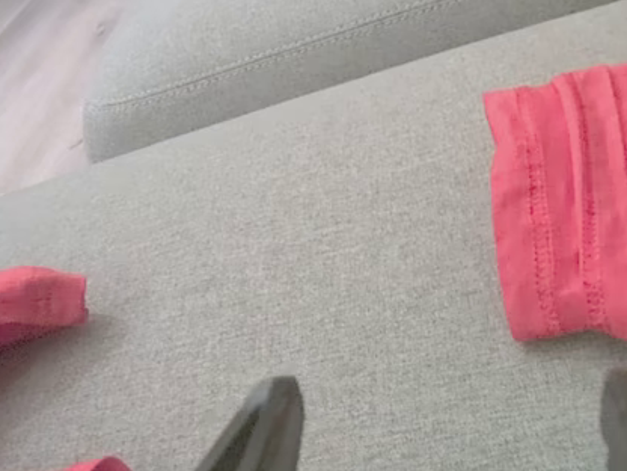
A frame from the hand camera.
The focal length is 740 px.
Question: Tell me the distance from the camera to the spot at (501,417). (Unit: m) Answer in JSON.
Answer: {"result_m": 0.204}

Question: the depth at the spot at (365,334) (m)? Answer in JSON.
Answer: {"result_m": 0.250}

Question: the depth at the spot at (377,35) (m)? Answer in JSON.
Answer: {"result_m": 0.606}

Question: Looking at this photo, what's the depth of the spot at (48,317) (m)? Answer in JSON.
Answer: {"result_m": 0.301}

Question: Give the depth of the spot at (86,35) relative to the camera. (Unit: m) Answer in JSON.
Answer: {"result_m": 2.180}

Question: Between the spot at (187,346) and the spot at (45,116), which is nearer the lens? Answer in JSON.
Answer: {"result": "spot at (187,346)"}

Question: The spot at (45,116) and the spot at (377,35): distance (m)? Answer in JSON.
Answer: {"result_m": 1.335}

